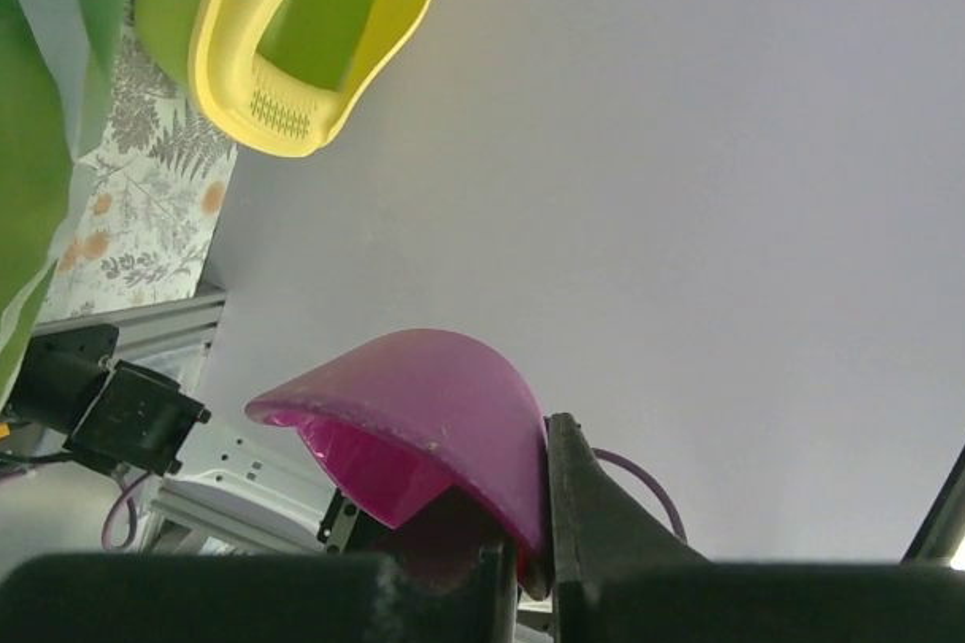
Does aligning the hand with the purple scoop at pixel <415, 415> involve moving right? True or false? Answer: False.
